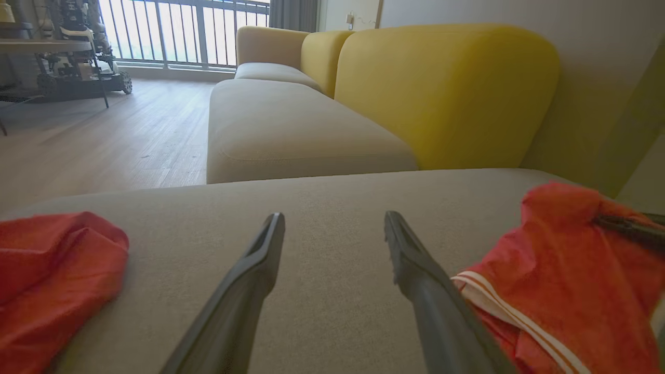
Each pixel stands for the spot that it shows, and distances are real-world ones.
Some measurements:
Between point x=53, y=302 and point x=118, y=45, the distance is 3506 millimeters.
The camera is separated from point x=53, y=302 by 160 millimeters.
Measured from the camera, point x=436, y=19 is 1100 millimeters away.
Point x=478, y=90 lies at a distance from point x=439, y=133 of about 139 millimeters.
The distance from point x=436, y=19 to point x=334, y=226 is 1204 millimeters.
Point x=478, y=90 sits 625 millimeters from the camera.
